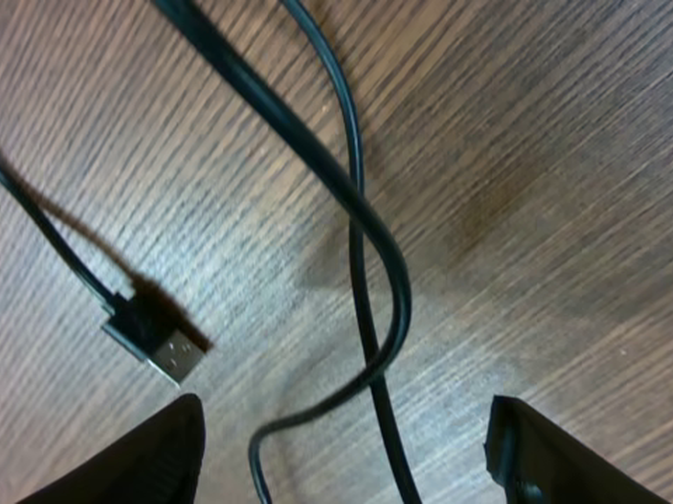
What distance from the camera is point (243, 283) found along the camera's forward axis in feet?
0.434

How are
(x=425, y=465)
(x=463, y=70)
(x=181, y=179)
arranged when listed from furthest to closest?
(x=425, y=465)
(x=181, y=179)
(x=463, y=70)

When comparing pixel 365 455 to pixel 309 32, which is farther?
pixel 365 455

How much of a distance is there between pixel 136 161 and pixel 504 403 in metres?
0.109

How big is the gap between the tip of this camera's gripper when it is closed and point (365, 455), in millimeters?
63

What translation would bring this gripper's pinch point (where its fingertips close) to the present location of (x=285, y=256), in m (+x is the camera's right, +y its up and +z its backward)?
(-0.017, 0.033, -0.032)

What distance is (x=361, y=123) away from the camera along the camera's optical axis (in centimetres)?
11.1

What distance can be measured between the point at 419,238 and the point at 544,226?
3.1cm

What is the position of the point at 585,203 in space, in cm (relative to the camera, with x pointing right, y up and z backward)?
(6.1, 1.2, -10.9)

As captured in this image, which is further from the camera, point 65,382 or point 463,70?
point 65,382

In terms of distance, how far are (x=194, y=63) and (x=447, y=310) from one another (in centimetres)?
9.2

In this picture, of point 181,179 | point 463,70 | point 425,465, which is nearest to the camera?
point 463,70

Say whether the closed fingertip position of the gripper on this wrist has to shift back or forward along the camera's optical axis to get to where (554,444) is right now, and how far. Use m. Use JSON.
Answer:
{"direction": "back", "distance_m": 0.025}

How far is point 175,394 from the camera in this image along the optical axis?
15.1 centimetres

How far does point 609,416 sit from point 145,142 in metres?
0.152

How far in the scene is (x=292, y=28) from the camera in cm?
10.6

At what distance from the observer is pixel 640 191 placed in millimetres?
106

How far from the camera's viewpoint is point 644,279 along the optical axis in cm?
11.3

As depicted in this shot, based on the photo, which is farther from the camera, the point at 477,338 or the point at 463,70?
the point at 477,338

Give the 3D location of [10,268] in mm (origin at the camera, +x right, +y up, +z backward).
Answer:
(-101, -5, -143)

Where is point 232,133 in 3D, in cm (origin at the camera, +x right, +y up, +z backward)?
(-2.7, 3.0, -11.7)

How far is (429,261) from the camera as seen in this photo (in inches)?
4.76

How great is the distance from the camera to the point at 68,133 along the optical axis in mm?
124

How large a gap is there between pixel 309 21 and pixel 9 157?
0.093 metres

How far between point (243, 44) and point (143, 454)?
0.090m

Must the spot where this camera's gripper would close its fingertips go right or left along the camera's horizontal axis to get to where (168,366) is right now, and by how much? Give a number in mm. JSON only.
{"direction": "left", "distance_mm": 53}

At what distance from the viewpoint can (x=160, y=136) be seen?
4.73 inches
